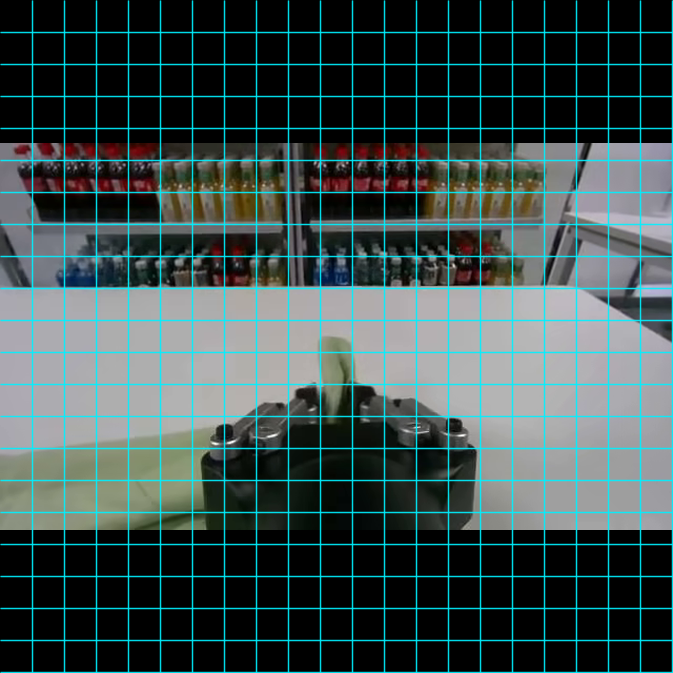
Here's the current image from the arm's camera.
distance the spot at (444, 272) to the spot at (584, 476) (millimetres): 1198
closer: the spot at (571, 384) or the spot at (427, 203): spot at (571, 384)
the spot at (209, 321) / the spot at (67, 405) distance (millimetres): 170
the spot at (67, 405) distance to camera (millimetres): 279
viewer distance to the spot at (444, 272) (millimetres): 1346
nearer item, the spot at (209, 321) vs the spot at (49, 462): spot at (49, 462)
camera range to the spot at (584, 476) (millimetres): 226
